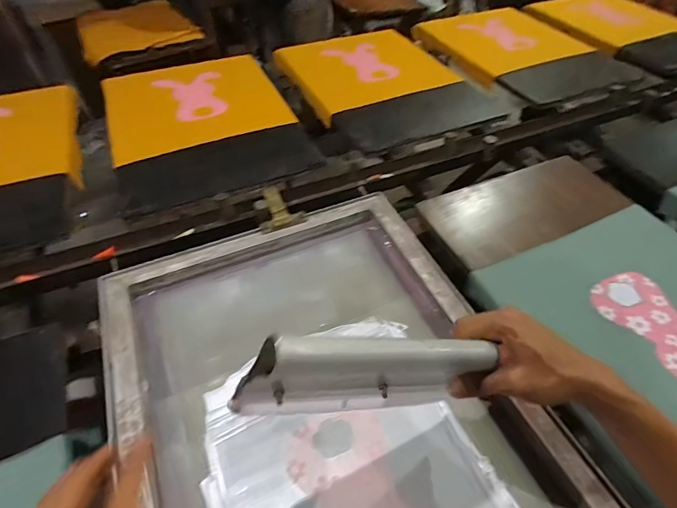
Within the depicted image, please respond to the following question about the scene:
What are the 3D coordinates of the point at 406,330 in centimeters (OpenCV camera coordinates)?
(9.8, 10.9, 56.3)

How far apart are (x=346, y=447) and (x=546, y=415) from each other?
23.5 centimetres

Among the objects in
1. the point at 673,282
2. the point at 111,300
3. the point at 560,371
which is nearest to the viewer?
the point at 560,371

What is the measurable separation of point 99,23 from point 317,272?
1.661 meters

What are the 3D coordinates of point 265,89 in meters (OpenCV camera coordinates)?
(-0.183, -0.420, 1.022)

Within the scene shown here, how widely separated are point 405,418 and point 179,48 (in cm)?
177.7

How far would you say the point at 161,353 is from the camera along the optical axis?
1.760 feet

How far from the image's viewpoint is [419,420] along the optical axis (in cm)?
47.0

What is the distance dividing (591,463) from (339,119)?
2.806ft

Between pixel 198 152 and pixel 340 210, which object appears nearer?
pixel 340 210

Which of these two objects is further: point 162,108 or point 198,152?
point 162,108

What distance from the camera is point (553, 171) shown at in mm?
757

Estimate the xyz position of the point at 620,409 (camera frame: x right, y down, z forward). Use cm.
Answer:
(22.4, 12.3, 30.5)

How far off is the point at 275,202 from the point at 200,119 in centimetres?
43.4

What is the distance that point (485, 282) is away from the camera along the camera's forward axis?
61.7 cm

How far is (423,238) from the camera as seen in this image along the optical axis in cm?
71.4

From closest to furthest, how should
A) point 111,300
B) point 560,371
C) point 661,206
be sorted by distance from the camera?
1. point 560,371
2. point 111,300
3. point 661,206

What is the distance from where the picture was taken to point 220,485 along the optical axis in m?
0.439

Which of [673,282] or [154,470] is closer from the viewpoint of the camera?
[154,470]

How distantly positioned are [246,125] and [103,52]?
3.705 feet

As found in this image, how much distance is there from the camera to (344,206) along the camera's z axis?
0.715m

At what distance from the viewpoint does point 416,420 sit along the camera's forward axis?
0.470 metres

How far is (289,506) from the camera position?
1.388 feet
